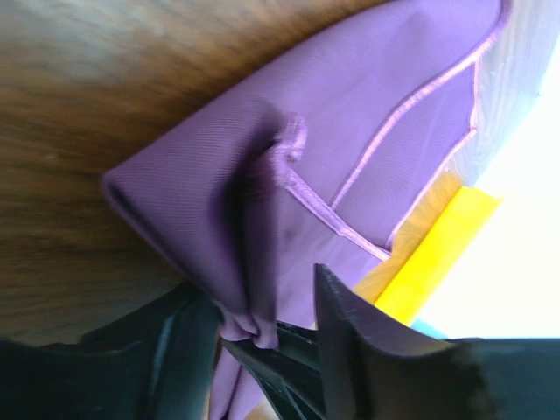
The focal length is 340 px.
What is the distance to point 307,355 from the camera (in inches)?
6.47

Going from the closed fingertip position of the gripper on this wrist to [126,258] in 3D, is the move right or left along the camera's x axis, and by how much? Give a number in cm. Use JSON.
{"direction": "left", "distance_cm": 4.3}

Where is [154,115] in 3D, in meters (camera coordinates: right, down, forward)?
(-0.034, -0.025, 0.087)

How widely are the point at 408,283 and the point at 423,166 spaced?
1.022ft

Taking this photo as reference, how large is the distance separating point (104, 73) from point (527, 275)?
0.81 meters

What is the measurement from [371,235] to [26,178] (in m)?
0.25

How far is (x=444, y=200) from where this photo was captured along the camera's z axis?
49.7 centimetres

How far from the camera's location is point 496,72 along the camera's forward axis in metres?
0.30

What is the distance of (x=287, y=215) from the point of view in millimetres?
159

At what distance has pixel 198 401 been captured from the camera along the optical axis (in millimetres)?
107

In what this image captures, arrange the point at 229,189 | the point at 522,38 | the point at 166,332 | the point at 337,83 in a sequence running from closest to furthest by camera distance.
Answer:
the point at 166,332 → the point at 229,189 → the point at 337,83 → the point at 522,38

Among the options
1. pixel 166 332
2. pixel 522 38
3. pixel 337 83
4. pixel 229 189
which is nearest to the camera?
pixel 166 332

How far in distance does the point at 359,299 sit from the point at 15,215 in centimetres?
9.0

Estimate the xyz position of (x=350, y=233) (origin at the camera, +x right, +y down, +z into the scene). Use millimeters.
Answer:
(45, 14, 240)

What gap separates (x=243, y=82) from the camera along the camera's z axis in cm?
9.9

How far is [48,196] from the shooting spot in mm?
79

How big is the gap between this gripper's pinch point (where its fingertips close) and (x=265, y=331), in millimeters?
29

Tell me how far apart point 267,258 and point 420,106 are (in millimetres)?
146

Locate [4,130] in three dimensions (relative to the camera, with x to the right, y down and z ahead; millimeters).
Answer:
(-55, -16, 66)

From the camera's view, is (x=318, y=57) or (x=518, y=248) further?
(x=518, y=248)

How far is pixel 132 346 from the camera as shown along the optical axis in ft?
0.20

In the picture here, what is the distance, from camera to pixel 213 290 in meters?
0.12

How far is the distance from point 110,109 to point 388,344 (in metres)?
0.08

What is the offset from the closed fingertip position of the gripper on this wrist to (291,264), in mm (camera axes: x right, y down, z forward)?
(12, 5, 46)

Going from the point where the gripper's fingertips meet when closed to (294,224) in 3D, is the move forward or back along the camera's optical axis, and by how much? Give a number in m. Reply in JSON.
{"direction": "forward", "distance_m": 0.021}

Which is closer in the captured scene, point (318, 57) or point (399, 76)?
point (318, 57)

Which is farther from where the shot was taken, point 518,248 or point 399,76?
point 518,248
